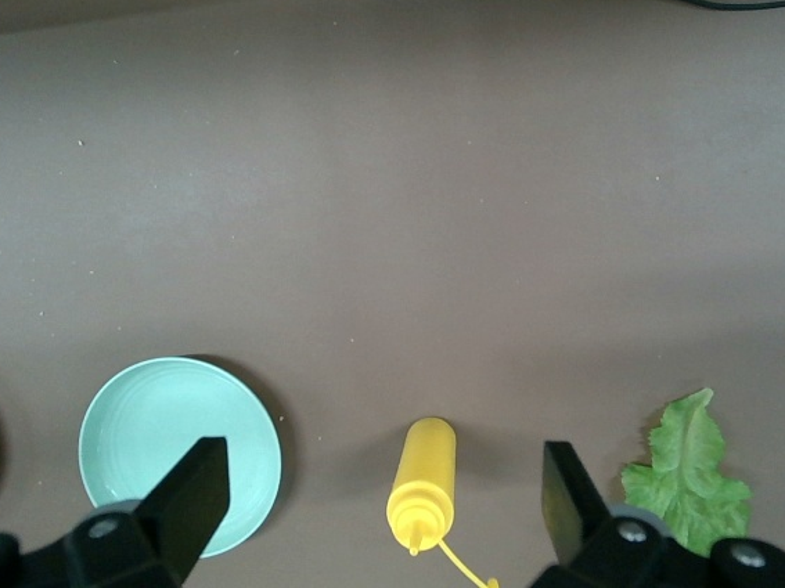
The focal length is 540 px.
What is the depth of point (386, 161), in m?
0.497
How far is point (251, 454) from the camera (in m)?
0.517
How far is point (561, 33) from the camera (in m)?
0.479
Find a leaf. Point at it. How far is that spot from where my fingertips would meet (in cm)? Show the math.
Where the fingertips would meet: pixel (390, 453), depth ≈ 16.4 cm
Leaf: pixel (701, 504), depth ≈ 48.8 cm
Ahead = object depth - fingertip depth = 48.8 - 16.4 = 32.4 cm
Right of the fingertips ≈ 26.4 cm
Down from the fingertips ≈ 16.7 cm
Total distance = √(ahead² + right² + down²) = √(32.4² + 26.4² + 16.7²) = 45.0 cm
